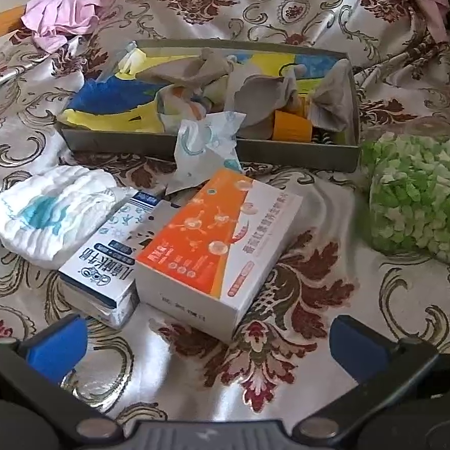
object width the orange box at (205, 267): 7.8cm
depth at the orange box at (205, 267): 24.1cm
